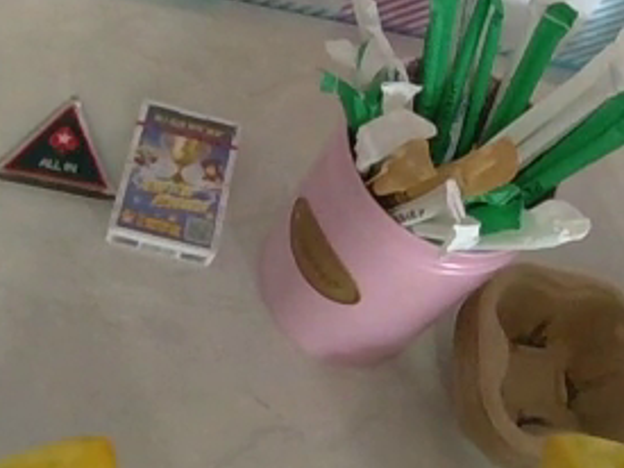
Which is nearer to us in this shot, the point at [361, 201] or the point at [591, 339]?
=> the point at [361, 201]
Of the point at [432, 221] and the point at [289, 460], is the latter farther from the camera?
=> yep
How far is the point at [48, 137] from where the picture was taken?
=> ~19.9 inches
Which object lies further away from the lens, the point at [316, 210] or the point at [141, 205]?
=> the point at [141, 205]
